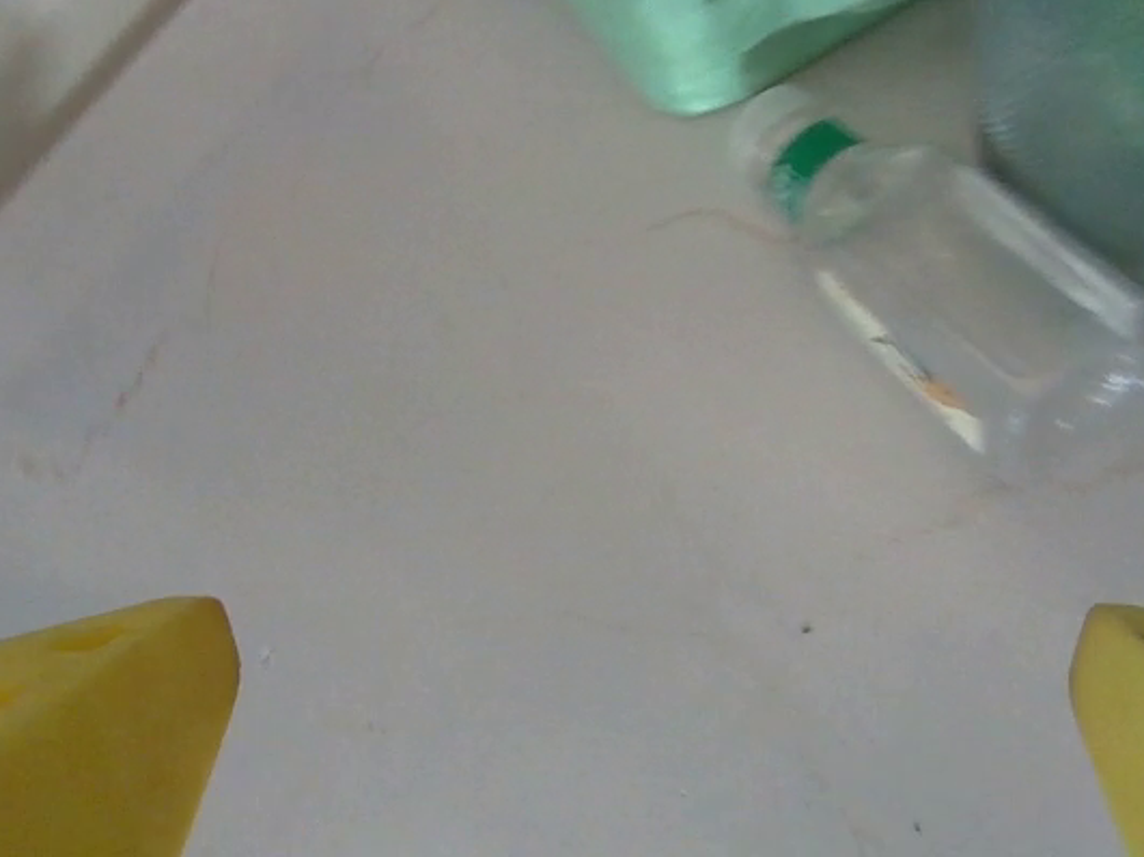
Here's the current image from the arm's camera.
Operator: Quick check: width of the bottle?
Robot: 6.3 centimeters
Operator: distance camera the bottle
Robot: 23.6 centimeters
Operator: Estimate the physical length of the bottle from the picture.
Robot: 16.0 centimeters
